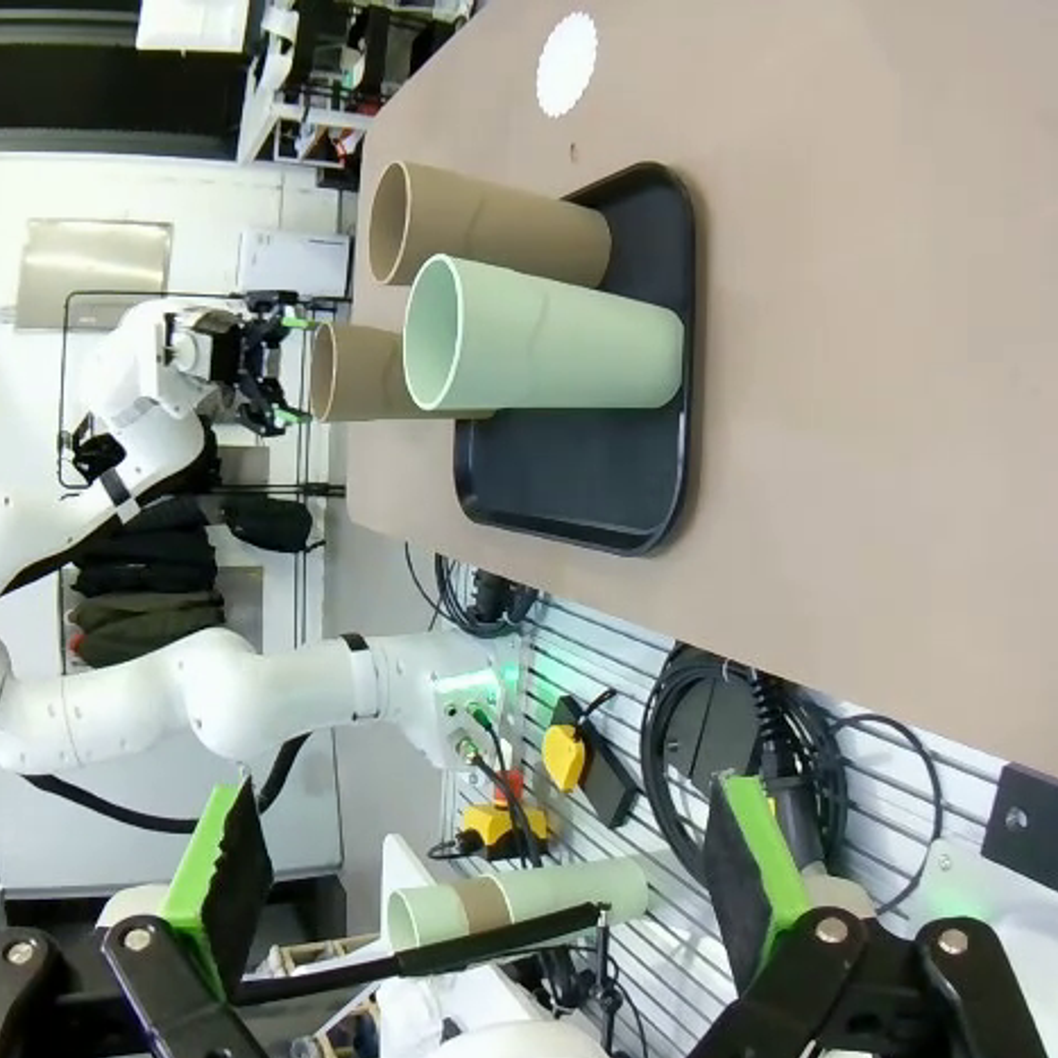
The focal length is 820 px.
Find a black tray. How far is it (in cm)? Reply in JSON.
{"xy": [592, 476], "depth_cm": 59.0}
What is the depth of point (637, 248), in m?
0.524
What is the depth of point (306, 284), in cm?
405.7
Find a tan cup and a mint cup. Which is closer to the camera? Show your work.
Tan cup: pixel (427, 209), depth ≈ 48.1 cm
Mint cup: pixel (497, 338), depth ≈ 41.9 cm
Compare the depths: 41.9 < 48.1
Closer: mint cup
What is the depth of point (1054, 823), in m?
0.369
